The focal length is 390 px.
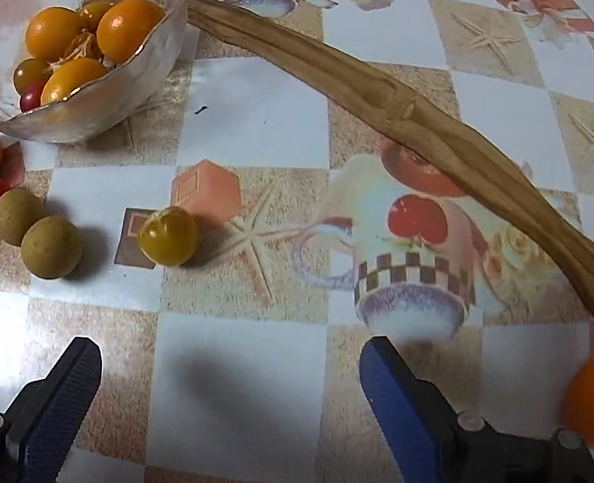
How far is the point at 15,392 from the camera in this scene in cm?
13.2

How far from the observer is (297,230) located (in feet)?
0.509

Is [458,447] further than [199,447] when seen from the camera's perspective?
No

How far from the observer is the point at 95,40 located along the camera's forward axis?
0.154m

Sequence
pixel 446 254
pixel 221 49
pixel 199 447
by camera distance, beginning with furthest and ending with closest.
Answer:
pixel 221 49, pixel 446 254, pixel 199 447

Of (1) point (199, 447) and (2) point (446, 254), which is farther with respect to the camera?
(2) point (446, 254)

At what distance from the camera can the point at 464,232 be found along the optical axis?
156 millimetres

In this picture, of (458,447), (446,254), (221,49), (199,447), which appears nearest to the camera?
(458,447)

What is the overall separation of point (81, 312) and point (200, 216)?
66mm

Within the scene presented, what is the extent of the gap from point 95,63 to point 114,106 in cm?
3.0

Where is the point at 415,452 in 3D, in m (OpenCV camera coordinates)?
(0.030, 0.049, 0.079)

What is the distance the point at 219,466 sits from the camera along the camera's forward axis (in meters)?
0.129

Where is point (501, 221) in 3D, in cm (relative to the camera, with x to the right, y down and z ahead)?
(9.3, -0.9, 15.8)

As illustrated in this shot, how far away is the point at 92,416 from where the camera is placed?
0.132 metres

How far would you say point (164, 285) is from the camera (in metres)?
0.148

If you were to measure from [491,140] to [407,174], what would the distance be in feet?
0.173

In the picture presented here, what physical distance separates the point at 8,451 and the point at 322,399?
108 mm

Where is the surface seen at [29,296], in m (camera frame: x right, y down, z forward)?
(-0.120, 0.026, 0.145)

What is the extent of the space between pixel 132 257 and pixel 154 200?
0.026 metres

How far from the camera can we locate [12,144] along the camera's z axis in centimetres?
16.6

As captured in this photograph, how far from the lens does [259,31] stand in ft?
0.571

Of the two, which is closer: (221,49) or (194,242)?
(194,242)

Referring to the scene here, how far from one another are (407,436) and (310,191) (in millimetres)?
103
